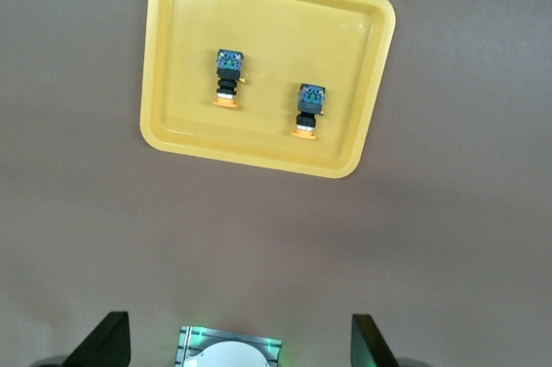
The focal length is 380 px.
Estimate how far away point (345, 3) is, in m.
0.519
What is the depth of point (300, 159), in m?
0.596
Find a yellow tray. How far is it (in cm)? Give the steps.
Location: (300, 31)
Edges: (146, 47), (377, 91)
Size in pixels = sqrt((377 - 146)**2 + (91 - 47)**2) = 235 px
True size ~ 33.0 cm
Depth = focal length * true size / size in pixels = 380 * 33.0 / 235 = 53.4 cm
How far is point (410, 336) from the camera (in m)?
0.728
